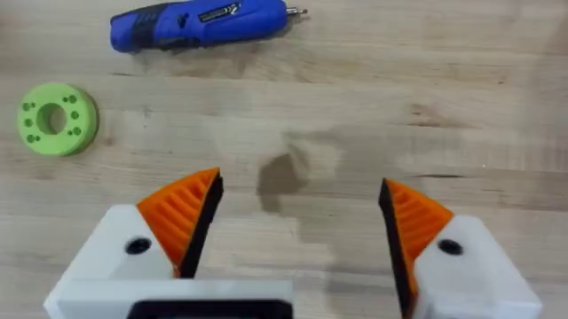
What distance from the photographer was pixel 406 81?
0.390 metres

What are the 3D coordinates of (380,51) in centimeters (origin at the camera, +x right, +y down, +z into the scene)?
(11.1, -12.5, 39.2)

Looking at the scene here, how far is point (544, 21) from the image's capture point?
15.10 inches

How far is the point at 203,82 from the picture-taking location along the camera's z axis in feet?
1.314

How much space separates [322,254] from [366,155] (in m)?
0.131

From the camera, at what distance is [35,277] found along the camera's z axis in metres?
0.406

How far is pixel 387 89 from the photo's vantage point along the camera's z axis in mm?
390

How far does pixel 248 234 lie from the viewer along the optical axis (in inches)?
15.55

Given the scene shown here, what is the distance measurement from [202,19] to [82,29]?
173mm

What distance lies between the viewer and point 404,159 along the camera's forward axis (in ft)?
1.273

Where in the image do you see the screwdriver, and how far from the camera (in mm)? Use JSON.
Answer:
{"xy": [200, 24], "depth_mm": 359}

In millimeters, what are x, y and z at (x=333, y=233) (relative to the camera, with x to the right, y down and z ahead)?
(54, 95, 390)

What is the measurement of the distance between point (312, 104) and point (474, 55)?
0.200 m

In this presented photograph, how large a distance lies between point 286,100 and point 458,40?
0.218m

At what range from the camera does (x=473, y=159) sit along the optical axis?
0.385m
